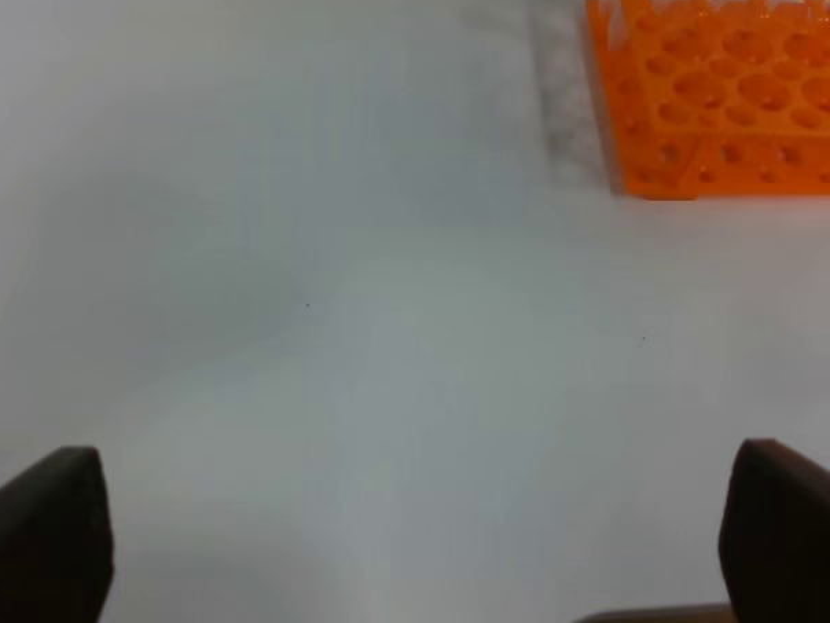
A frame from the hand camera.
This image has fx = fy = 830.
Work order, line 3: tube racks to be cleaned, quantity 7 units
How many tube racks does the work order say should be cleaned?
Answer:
The work order says 7 units should be cleaned.
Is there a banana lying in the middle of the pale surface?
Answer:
No, there is no banana in the photo.
Report the horizontal and vertical correction that brings the gripper in line with the rack @ (x=720, y=87). I need it in inches. A rough figure will do.
Answer:
7 inches to the right; 0 inches up
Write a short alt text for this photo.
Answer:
An orange plastic holder full of round holes sits at the top right of a mostly bare, pale grey surface.
How far in front of the end effector tip, along its axis, is the rack @ (x=720, y=87) in inches? A rough figure will do.
Answer:
14 inches
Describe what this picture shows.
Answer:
The picture looks down on a pale, nearly empty surface with part of an orange plastic object with holes in the top right corner and dark gripper tips at the lower left and right edges.
